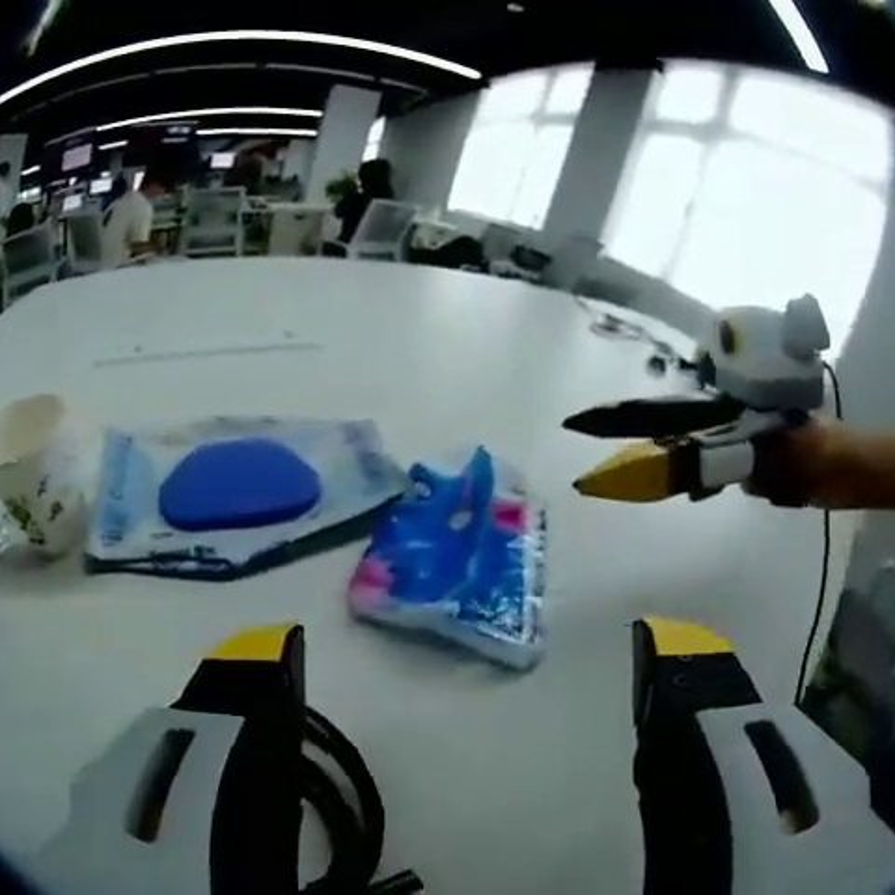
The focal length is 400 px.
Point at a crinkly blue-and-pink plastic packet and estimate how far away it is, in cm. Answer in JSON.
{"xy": [452, 564], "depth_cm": 21.2}
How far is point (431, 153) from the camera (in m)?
3.75
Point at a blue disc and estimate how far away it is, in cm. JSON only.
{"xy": [245, 483], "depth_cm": 22.9}
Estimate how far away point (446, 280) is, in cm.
90.1
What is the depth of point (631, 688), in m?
0.19
